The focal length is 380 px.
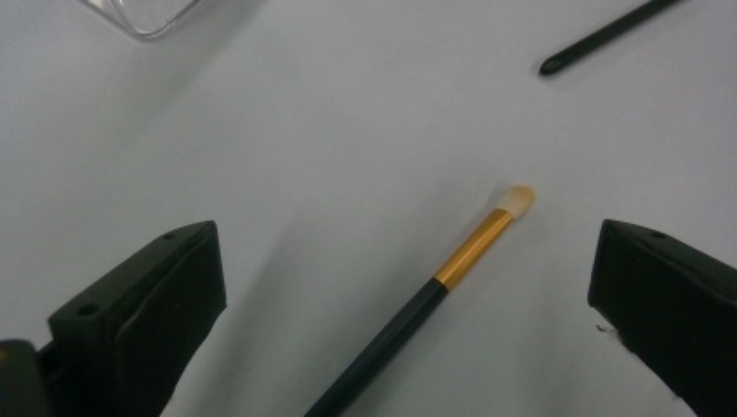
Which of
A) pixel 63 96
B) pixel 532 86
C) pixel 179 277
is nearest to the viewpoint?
pixel 179 277

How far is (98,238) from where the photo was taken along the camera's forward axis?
12.3 centimetres

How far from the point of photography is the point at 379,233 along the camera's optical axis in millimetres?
134

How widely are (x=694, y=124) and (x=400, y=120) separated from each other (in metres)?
0.130

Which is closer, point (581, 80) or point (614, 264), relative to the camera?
point (614, 264)

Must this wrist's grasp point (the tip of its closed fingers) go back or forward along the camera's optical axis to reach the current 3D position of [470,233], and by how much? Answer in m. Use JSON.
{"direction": "forward", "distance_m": 0.024}

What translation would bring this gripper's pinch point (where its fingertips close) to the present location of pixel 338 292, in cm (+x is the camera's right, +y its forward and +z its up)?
(-2.0, 1.3, -2.1)

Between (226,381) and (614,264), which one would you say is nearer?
(614,264)

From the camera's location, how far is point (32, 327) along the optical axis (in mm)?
114

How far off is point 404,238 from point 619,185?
9.2 cm

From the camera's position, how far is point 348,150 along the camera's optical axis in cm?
14.2

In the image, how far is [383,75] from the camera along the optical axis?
0.502 feet

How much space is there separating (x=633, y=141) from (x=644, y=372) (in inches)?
3.57

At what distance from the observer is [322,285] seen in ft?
0.416

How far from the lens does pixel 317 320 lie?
0.123 metres

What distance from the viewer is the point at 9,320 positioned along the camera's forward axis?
0.114 meters

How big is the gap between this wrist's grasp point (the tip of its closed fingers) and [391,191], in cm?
2.9

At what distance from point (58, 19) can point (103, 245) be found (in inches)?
3.70

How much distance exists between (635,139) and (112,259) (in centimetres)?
20.4

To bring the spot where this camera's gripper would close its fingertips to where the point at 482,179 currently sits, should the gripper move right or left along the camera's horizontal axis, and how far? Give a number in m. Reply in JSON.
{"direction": "right", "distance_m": 0.034}

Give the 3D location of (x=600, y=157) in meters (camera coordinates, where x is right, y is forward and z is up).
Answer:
(0.094, 0.153, 0.021)

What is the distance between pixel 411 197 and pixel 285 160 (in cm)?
4.8

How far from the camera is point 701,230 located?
148 mm

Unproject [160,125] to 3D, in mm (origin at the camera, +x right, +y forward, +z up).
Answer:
(-76, 137, 30)

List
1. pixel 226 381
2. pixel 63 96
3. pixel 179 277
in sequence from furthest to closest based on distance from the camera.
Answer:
pixel 63 96 > pixel 226 381 > pixel 179 277

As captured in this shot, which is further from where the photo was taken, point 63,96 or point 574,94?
point 574,94

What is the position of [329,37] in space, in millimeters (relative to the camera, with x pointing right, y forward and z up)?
(-16, 156, 71)
